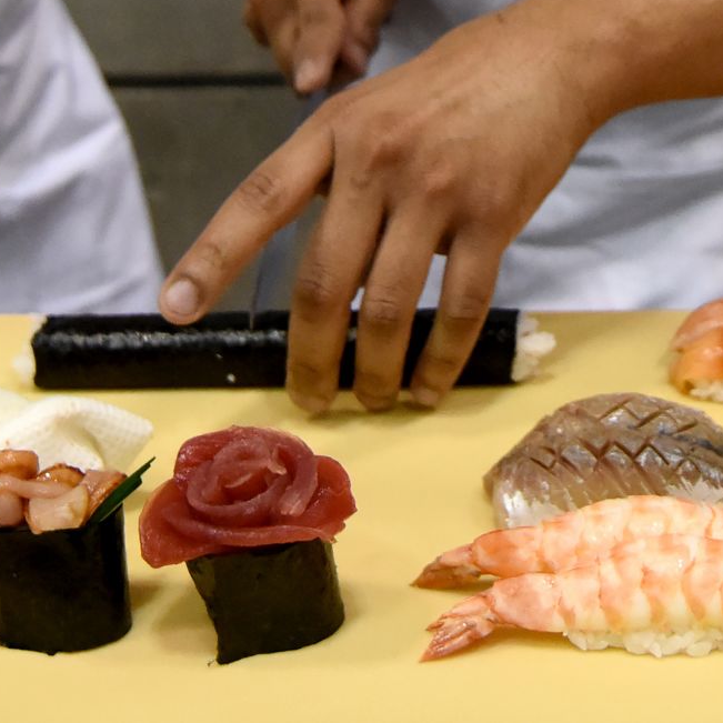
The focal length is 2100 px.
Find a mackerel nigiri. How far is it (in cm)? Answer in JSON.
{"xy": [619, 459], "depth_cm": 64.2}
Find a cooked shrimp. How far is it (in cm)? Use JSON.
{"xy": [634, 601], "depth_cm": 56.9}
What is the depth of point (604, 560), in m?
0.58
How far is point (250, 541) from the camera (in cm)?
56.6
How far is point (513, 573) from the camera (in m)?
0.60
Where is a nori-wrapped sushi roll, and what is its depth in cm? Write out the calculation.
Location: (242, 349)
Edges: (36, 353), (549, 345)
Apparent size = √((549 − 36)² + (353 − 345)²) = 513 px
Physical size ≈ 17.9 cm
Depth = focal length × physical size / apparent size = 2100 × 17.9 / 513 = 73.3 cm
